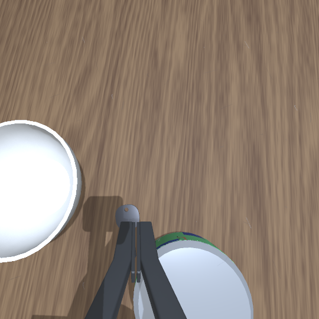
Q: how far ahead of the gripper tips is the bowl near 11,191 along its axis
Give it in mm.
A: 54 mm
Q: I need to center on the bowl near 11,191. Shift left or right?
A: left
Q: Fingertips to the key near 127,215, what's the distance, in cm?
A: 4.2 cm
